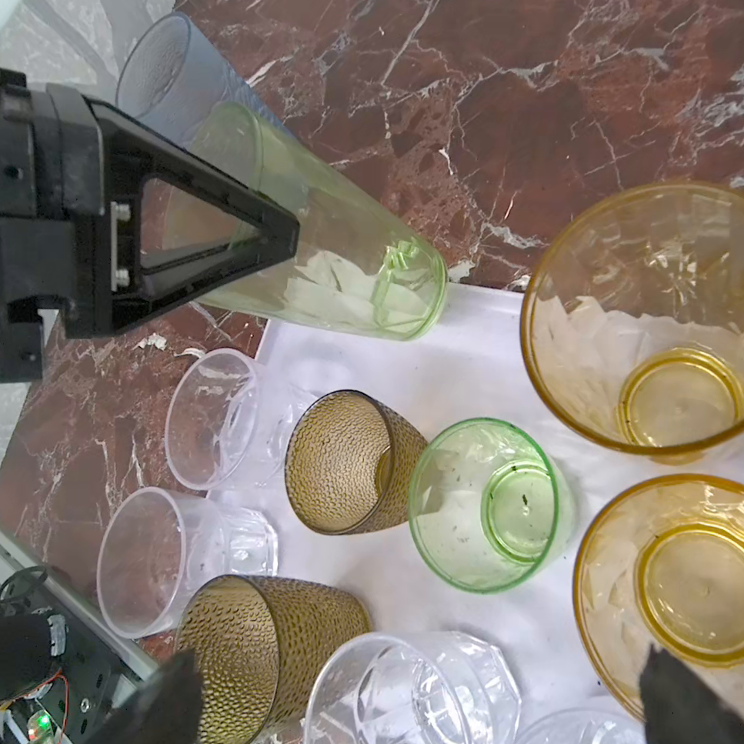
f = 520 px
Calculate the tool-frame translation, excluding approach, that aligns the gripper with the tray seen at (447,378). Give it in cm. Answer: right by 2; down by 7
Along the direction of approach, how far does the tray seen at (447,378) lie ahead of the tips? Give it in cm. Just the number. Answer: 25
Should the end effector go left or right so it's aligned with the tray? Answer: right
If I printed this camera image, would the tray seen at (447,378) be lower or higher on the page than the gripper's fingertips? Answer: higher
